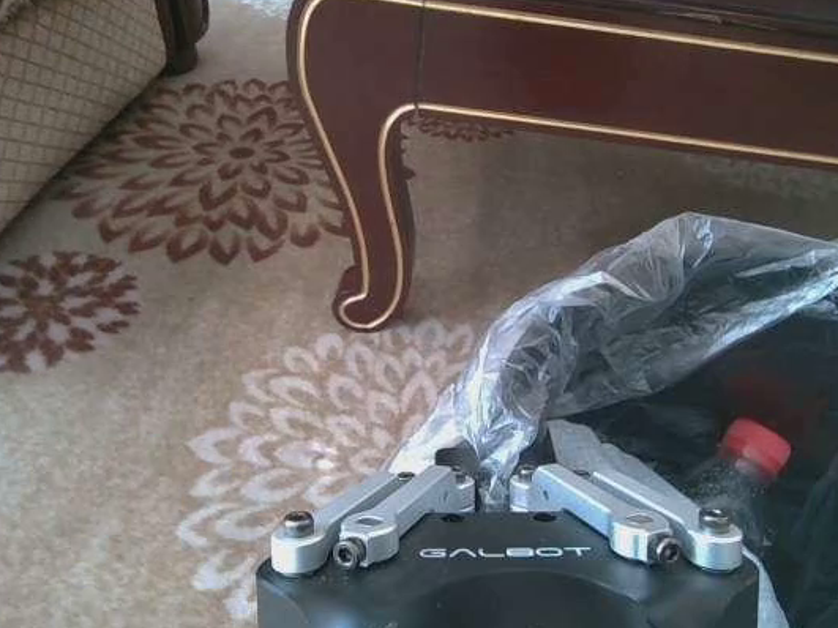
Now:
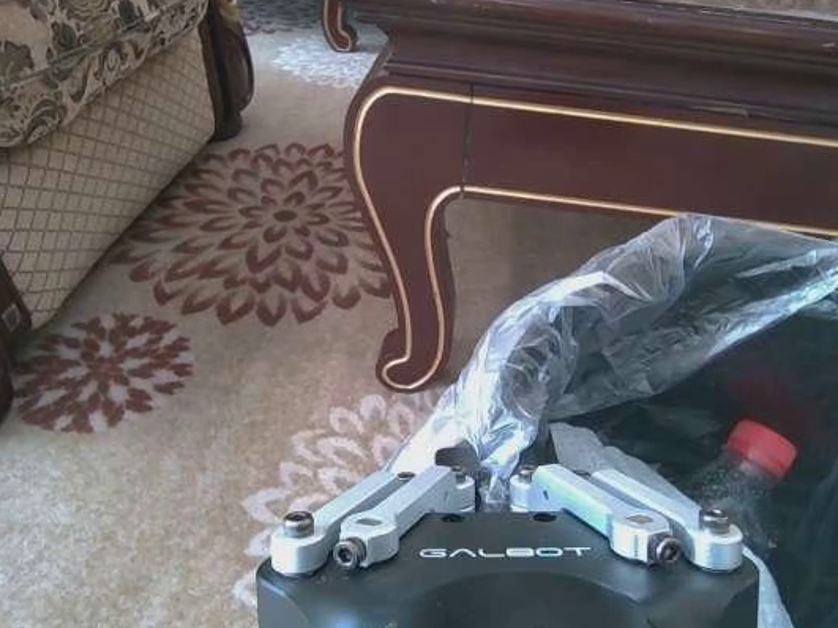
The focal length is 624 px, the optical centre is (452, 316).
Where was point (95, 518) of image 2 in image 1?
[30, 459]
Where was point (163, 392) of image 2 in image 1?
[107, 331]
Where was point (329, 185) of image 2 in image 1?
[289, 122]
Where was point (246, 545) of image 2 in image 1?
[192, 485]
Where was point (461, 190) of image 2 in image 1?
[416, 107]
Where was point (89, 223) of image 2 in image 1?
[22, 152]
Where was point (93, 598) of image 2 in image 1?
[27, 541]
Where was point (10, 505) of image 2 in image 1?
out of view
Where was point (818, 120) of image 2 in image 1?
[795, 29]
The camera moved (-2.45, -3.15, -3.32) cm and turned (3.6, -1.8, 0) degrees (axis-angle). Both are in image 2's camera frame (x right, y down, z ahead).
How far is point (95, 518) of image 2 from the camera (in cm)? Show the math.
Match in image 1: (30, 459)
Lens distortion: small
Without the rotation = (30, 459) rotated by (-3.6, 1.8, 0) degrees = (51, 498)
Parallax in x = 51 - 95 = -44 px
Pixels from centre = 51 - 452 = -401 px
Depth = (focal length * move right - pixels from centre * move ahead) / parallax = (624 * (-2.45) - (-401) * (-3.32)) / (-44) = (-1528.8 - 1331.32) / (-44) = -2860.12 / (-44) = 65.0 cm
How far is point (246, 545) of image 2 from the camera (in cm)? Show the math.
Match in image 1: (192, 485)
Lens distortion: small
Without the rotation = (192, 485) rotated by (-3.6, 1.8, 0) degrees = (210, 525)
Parallax in x = 210 - 246 = -36 px
Pixels from centre = 210 - 452 = -242 px
Depth = (focal length * move right - pixels from centre * move ahead) / parallax = (624 * (-2.45) - (-242) * (-3.32)) / (-36) = (-1528.8 - 803.44) / (-36) = -2332.24 / (-36) = 64.8 cm
